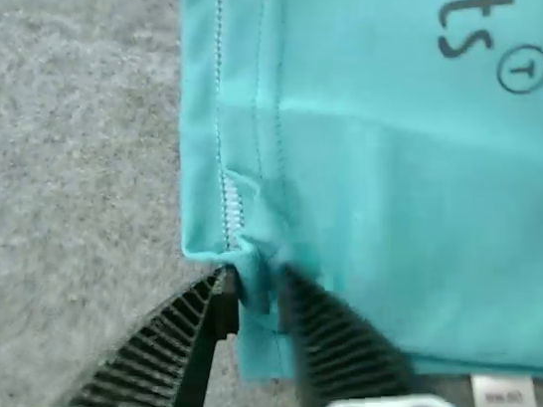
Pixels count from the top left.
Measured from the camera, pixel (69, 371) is 5.9 in away.
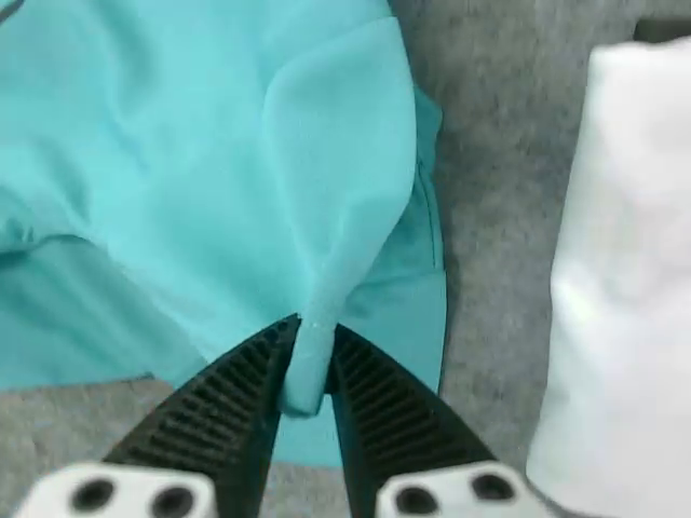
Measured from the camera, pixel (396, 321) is 8.0 in away.
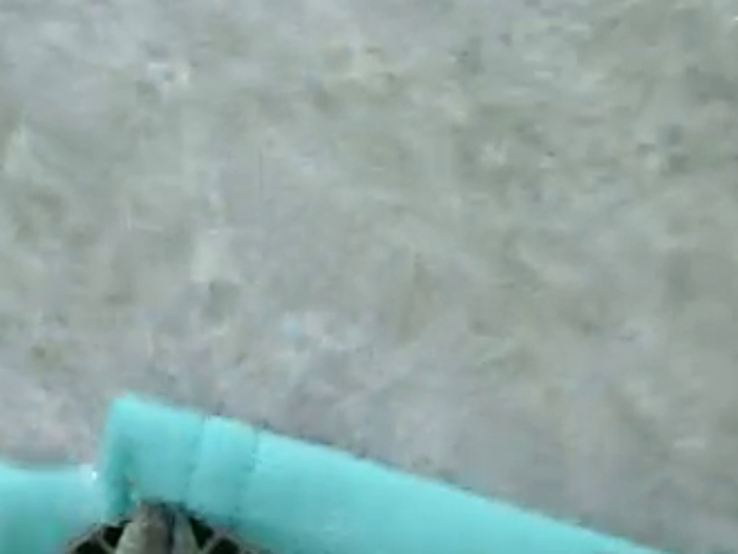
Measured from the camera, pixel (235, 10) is 5.6 in away.
